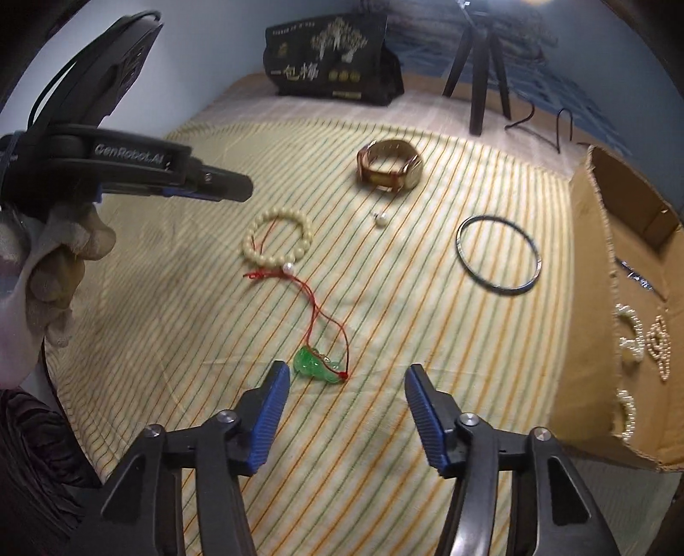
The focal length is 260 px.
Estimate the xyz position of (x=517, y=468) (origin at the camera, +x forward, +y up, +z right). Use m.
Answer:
(0.059, -0.057, 0.057)

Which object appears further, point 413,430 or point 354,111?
point 354,111

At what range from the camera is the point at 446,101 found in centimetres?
29.3

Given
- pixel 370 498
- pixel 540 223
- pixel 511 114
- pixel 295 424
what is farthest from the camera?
pixel 511 114

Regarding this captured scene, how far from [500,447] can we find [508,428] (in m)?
0.075

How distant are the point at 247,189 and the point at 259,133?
206mm

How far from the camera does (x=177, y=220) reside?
23.4cm

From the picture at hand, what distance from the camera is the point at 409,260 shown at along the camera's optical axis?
0.566ft

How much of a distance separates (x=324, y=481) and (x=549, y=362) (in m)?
0.155

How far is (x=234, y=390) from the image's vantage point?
0.150 metres

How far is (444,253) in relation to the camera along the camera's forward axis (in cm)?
17.2

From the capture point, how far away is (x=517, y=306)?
147 millimetres

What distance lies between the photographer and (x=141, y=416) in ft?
0.486

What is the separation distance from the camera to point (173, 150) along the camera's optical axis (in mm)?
86

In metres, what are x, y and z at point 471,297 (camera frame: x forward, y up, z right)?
(0.155, 0.000, 0.082)

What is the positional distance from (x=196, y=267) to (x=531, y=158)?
1.223ft

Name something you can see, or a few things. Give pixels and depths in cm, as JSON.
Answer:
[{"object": "green pendant", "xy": [313, 365], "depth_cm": 15.1}]

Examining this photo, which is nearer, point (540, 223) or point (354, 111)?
point (540, 223)
